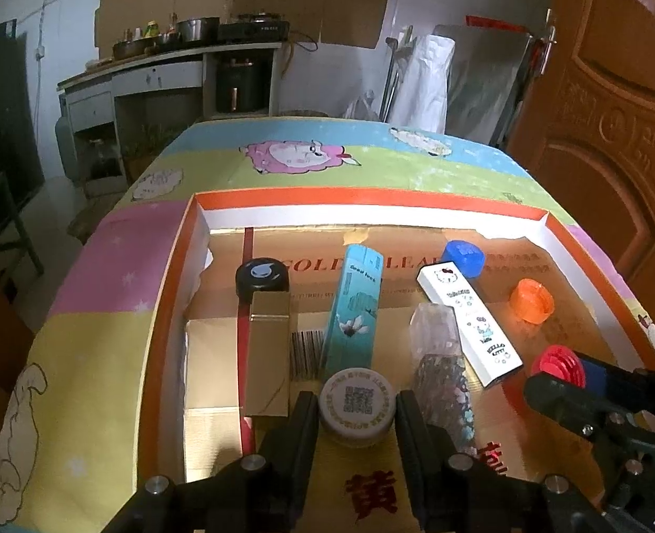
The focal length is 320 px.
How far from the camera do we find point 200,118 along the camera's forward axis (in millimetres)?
1459

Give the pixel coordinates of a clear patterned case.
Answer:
[441,365]

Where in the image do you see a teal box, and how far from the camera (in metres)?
(354,312), 0.152 metres

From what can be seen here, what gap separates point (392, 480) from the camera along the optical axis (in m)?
0.109

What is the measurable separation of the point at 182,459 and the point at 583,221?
839mm

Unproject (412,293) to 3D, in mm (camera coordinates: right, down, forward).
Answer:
(50, 15, 185)

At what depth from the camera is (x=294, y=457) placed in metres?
0.077

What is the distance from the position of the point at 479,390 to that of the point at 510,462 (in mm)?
41

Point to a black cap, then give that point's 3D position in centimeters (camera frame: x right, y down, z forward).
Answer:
(262,278), at (-3.4, 0.6, 16.8)

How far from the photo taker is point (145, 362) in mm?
108

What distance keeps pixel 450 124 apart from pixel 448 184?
1.369 metres

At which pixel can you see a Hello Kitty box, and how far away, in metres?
(473, 326), 0.155 metres

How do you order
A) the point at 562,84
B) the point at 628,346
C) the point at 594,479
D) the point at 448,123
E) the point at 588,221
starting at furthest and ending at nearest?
the point at 448,123
the point at 562,84
the point at 588,221
the point at 628,346
the point at 594,479

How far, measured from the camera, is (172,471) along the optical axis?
98 millimetres

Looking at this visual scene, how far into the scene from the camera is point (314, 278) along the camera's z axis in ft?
0.628

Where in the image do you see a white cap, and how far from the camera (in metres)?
[358, 408], 0.109 metres

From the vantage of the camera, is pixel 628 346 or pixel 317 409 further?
pixel 628 346

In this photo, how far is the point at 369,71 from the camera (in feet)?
5.574

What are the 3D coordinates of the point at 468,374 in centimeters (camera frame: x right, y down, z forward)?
(7.2, 5.4, 14.7)

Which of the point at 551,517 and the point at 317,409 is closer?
the point at 551,517

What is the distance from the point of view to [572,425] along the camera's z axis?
0.289 ft

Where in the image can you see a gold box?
[270,352]

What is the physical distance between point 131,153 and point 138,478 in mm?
1882
